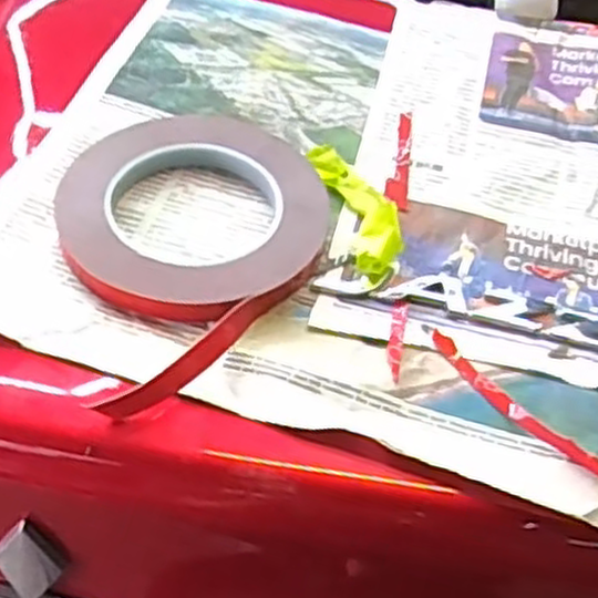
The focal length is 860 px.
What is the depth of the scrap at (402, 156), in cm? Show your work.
Endpoints: (405, 112), (398, 211)
Actual span ≈ 5.1 cm
Span in the image = √((405 − 398)² + (211 − 112)²) = 99 px
Distance from the camera = focal length × actual span ÷ span in the image = 860 × 5.1 ÷ 99 = 44.3 cm
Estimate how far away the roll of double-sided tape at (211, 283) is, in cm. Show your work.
Endpoints: (148, 120), (148, 408)
Actual span ≈ 13.1 cm
Span in the image = 408 − 120 = 288 px
Distance from the camera = focal length × actual span ÷ span in the image = 860 × 13.1 ÷ 288 = 39.1 cm
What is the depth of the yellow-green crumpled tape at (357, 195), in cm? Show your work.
Endpoints: (325, 145), (383, 286)
Actual span ≈ 7.3 cm
Span in the image = √((383 − 325)² + (286 − 145)²) = 152 px
Distance from the camera = focal length × actual span ÷ span in the image = 860 × 7.3 ÷ 152 = 41.3 cm
